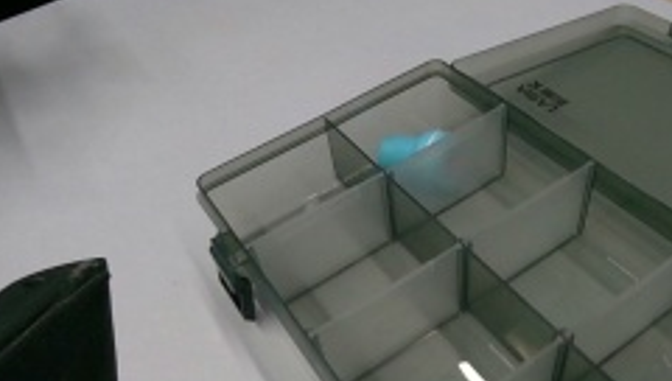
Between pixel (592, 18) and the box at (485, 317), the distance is 8 inches.
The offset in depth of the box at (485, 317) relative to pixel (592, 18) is -5 inches.
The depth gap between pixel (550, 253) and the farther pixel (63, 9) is 10 inches.
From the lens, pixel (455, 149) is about 10 inches away.
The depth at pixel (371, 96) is 11 inches.
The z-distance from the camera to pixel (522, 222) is 9 inches.
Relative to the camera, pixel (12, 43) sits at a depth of 19 inches.
